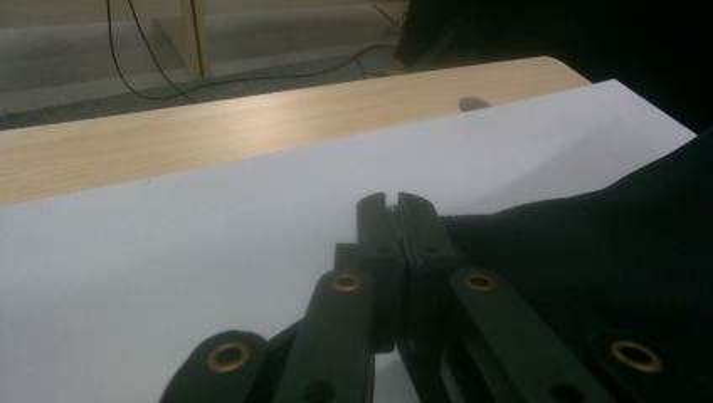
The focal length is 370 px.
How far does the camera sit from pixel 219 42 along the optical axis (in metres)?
1.567

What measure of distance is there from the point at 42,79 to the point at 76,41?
0.258 m

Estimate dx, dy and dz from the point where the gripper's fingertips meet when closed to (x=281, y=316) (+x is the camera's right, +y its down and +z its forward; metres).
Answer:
(-0.053, 0.059, 0.096)

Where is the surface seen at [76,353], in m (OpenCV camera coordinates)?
(-0.137, 0.075, 0.177)

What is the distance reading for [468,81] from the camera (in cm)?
47.4

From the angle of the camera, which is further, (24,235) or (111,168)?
(111,168)

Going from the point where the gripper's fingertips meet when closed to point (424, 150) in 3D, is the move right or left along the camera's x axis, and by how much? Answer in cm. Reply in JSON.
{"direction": "right", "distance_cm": 5.1}

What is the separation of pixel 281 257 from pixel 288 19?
6.171 ft

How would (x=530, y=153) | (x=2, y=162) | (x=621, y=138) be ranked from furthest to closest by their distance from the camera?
(x=621, y=138)
(x=530, y=153)
(x=2, y=162)

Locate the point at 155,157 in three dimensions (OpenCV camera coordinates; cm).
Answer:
(-16.2, -3.6, 29.1)

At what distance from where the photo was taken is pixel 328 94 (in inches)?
15.44

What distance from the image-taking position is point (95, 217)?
224mm

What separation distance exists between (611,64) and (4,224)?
137.9 cm

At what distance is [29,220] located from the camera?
0.214 metres

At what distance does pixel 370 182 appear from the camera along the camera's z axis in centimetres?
29.2

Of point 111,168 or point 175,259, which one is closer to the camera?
point 175,259

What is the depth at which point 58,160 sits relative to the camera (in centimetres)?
27.1

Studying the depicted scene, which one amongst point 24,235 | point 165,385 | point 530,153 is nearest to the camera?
point 165,385

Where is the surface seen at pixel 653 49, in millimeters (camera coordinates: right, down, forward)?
(822, -423, 1006)

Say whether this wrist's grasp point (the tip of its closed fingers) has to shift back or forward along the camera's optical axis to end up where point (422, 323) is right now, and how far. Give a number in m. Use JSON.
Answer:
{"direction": "back", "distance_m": 0.033}

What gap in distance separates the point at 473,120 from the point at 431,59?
1.216 m

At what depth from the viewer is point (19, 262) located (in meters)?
0.198

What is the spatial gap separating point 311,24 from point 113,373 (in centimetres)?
194.4

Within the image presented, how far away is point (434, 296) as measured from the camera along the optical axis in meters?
0.078

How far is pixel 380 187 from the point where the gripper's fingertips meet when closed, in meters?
0.178

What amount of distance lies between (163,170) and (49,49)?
1.506 m
